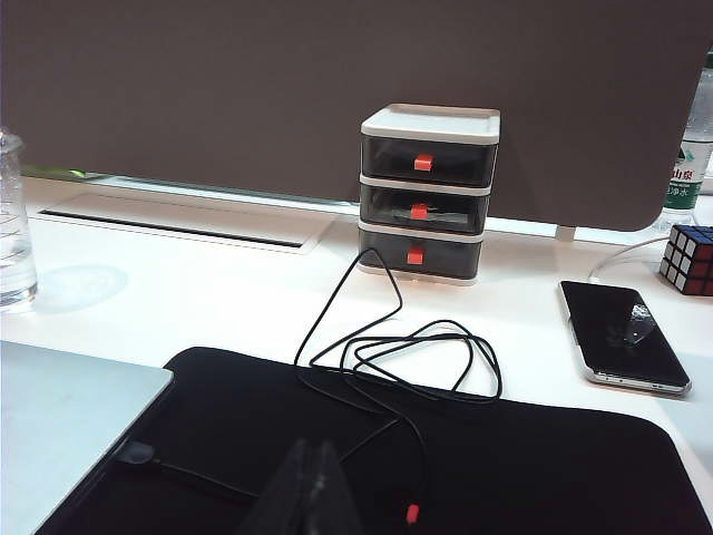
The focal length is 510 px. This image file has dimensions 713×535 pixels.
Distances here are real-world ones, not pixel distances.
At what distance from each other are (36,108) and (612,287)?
832 mm

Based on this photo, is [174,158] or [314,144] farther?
[174,158]

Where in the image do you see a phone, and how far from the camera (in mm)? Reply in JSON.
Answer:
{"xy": [623, 336], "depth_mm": 430}

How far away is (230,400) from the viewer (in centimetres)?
34.6

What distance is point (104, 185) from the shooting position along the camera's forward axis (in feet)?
2.590

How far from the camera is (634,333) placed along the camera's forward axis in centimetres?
43.4

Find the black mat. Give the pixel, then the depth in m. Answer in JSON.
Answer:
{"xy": [501, 457], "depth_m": 0.309}

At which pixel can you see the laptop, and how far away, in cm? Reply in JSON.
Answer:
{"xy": [67, 428], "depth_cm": 29.9}

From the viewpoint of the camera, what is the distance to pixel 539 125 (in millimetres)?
597

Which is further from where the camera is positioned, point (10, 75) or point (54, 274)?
point (10, 75)

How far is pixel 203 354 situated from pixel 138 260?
218 mm

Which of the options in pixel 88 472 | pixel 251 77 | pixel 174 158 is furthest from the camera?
pixel 174 158

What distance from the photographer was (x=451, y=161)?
18.70 inches

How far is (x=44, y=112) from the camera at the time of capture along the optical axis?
2.526 ft

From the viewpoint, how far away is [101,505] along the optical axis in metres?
0.267

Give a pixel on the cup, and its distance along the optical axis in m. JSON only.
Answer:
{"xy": [13, 223], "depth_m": 0.436}

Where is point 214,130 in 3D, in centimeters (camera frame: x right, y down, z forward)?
(-20.8, -18.9, 71.0)

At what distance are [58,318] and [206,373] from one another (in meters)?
0.173

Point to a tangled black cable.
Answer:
(420,338)

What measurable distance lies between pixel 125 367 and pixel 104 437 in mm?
67

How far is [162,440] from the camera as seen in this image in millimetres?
310

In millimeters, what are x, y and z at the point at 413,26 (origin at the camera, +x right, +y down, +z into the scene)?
(59, -275, 585)
